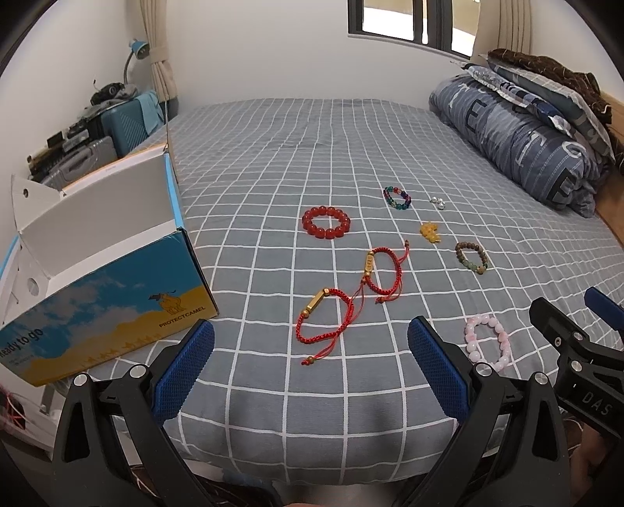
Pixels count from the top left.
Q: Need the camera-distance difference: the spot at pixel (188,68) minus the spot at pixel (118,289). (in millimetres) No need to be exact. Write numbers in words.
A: Seven hundred thirty-six millimetres
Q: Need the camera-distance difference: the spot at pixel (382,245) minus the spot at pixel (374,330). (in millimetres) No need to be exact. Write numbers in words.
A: Ninety-two millimetres
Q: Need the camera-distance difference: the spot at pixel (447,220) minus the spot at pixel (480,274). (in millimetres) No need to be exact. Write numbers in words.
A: Ninety millimetres
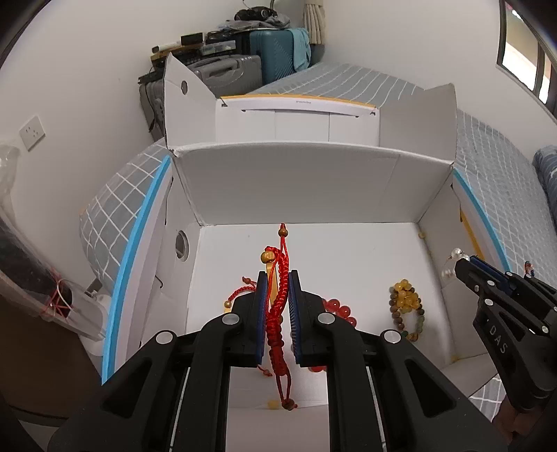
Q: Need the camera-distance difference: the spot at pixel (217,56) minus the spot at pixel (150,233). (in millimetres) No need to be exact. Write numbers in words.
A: Four hundred fifty-five millimetres
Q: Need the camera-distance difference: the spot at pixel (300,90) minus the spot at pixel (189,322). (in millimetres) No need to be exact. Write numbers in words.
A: Four hundred sixty millimetres
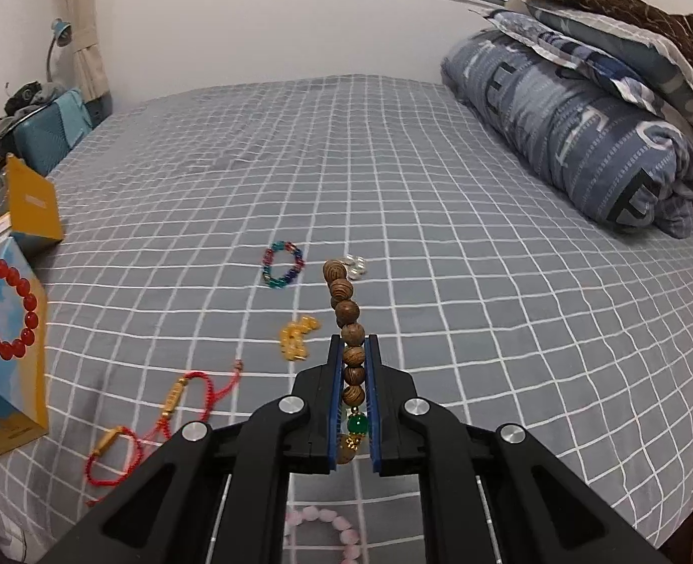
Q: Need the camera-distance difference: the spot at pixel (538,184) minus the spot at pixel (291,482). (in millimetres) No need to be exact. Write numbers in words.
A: Three hundred sixty-eight millimetres
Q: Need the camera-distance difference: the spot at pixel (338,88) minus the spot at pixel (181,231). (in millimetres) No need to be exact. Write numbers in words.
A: Four hundred seventy-one millimetres
